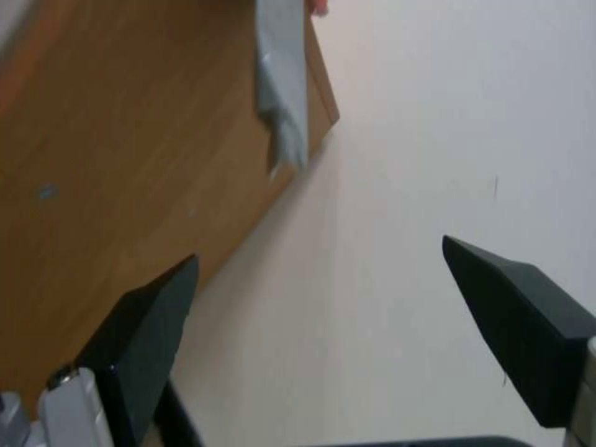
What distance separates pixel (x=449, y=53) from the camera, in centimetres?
38.5cm
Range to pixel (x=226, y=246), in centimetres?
42.2cm
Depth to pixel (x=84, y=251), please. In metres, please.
0.221m
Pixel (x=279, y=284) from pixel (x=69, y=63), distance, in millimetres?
340mm
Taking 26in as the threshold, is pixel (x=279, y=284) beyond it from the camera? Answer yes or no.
no
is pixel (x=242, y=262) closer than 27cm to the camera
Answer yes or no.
no
